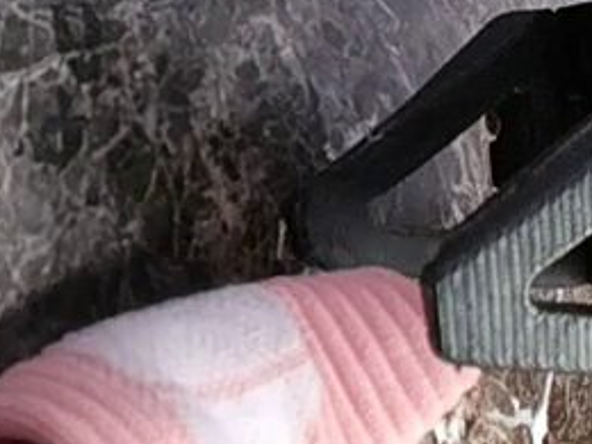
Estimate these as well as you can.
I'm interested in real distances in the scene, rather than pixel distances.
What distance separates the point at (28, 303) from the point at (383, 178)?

Roughly 8.4 centimeters.

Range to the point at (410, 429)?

Its depth is about 13.0 centimeters.

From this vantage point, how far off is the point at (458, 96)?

Looks like 16.7 centimeters.

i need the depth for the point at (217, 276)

Roughly 13.9 centimeters.

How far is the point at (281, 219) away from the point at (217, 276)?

It's about 2.4 centimeters.

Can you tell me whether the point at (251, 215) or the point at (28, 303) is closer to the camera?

The point at (28, 303) is closer to the camera.

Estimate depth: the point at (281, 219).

15.8 centimeters, roughly.

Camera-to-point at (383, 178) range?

16.5 centimeters from the camera.

